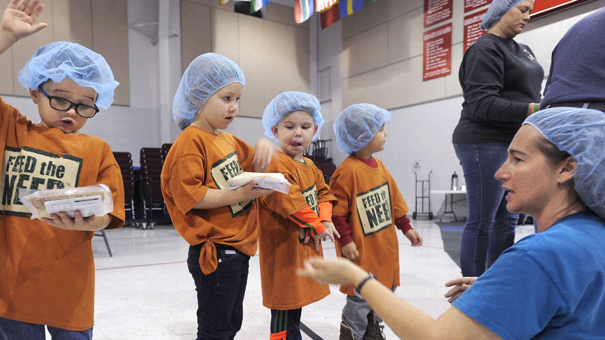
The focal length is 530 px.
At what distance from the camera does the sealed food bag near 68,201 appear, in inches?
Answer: ~41.0 inches
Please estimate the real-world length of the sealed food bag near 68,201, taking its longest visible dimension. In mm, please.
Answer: ~182 millimetres
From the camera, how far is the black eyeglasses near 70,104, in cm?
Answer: ~118.6 centimetres
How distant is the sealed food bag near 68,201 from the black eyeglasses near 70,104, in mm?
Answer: ~271 millimetres
